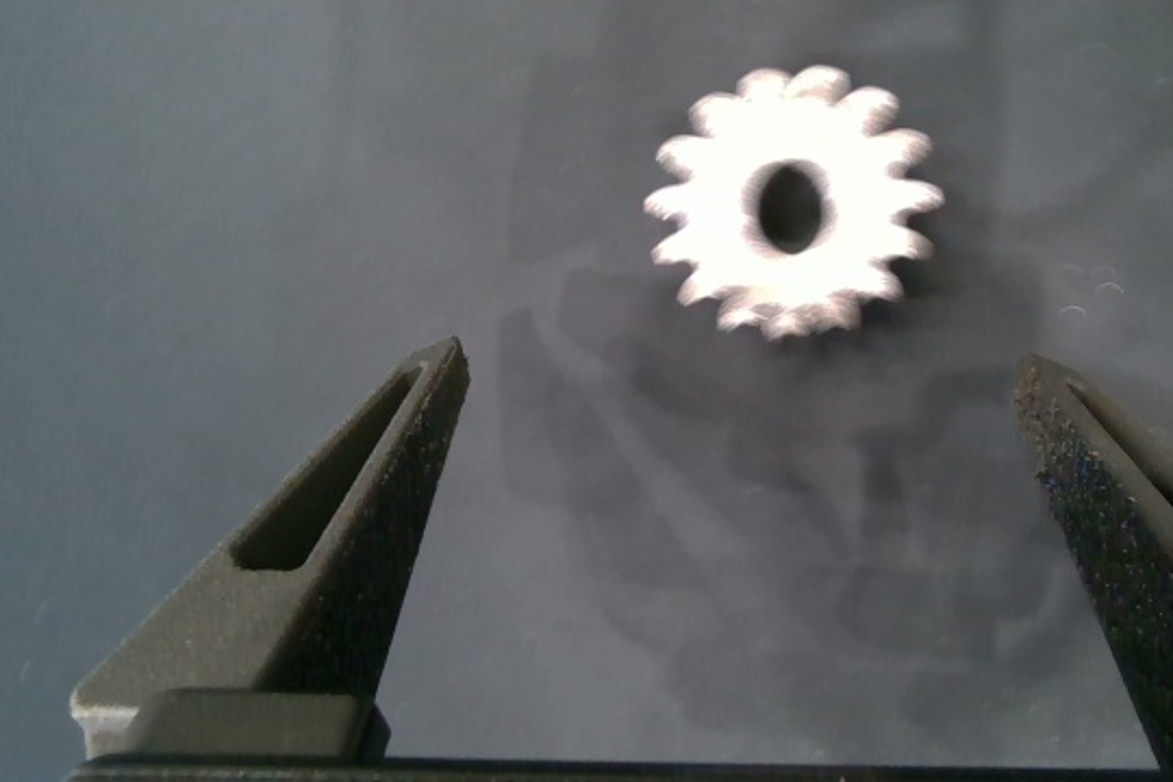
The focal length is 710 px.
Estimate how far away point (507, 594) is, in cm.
17.6
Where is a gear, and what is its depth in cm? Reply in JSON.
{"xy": [754, 240], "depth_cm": 11.9}
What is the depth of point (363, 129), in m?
0.144
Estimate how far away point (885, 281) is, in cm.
11.5
